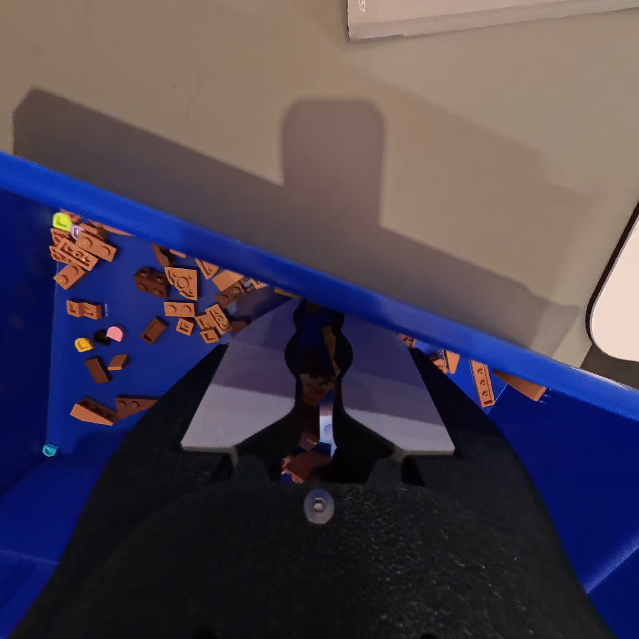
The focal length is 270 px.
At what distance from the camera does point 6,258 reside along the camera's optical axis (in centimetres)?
11.9

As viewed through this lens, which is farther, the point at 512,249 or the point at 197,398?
the point at 512,249

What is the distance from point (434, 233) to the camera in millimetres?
138

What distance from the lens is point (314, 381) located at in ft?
0.51

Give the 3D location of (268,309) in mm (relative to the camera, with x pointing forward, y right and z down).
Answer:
(148, -28, -6)

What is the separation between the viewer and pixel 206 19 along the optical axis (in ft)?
0.37

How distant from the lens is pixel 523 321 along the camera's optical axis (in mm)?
152

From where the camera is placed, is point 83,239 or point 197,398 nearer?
point 197,398

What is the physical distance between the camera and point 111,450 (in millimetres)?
179

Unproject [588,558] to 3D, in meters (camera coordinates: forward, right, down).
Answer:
(0.105, 0.105, 0.094)

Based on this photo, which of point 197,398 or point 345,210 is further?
point 345,210

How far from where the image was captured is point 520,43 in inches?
4.46

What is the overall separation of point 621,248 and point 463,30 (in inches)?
5.11

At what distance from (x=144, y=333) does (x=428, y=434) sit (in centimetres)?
15.1

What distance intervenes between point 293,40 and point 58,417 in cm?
24.5

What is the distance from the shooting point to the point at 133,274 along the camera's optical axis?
137mm

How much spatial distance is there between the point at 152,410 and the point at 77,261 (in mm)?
114
